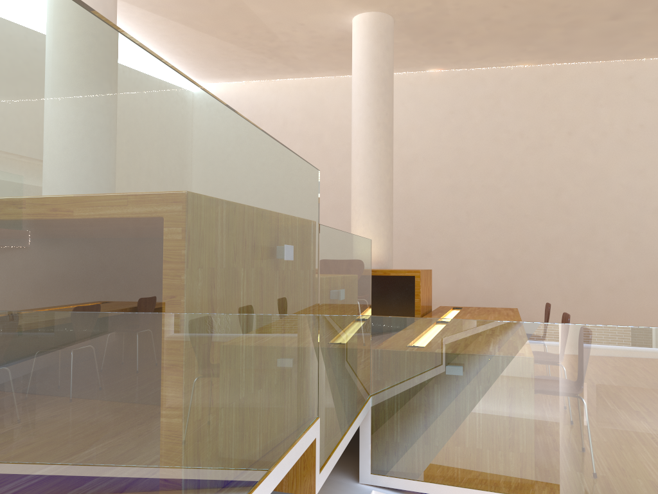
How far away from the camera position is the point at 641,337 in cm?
238

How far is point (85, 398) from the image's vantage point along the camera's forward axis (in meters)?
0.65

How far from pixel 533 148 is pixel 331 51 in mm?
2678

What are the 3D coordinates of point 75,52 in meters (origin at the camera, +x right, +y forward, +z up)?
(-0.28, 0.63, 0.22)

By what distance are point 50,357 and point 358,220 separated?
16.8 feet

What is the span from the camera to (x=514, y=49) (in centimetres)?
647

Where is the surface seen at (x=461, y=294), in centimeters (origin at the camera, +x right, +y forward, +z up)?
(164, 704, -59)

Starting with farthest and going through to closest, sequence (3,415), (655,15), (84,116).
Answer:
1. (655,15)
2. (84,116)
3. (3,415)

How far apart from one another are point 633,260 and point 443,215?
221cm

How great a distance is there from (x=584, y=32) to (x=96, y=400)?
21.4ft

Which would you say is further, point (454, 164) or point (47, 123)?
point (454, 164)

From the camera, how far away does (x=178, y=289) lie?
0.87 meters

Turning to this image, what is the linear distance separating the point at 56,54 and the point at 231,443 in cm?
75

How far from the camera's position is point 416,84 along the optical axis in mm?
7284

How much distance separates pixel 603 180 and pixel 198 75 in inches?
211

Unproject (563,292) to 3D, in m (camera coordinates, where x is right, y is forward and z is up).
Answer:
(2.76, 6.70, -0.53)

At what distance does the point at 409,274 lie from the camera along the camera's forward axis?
4698 mm

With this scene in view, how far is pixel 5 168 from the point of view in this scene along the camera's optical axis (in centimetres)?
53

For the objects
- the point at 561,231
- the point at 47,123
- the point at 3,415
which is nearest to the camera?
the point at 3,415

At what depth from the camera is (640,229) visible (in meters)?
6.48

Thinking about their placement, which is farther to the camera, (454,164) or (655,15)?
(454,164)

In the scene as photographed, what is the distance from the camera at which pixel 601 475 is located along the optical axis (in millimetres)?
2415

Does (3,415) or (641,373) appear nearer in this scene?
(3,415)
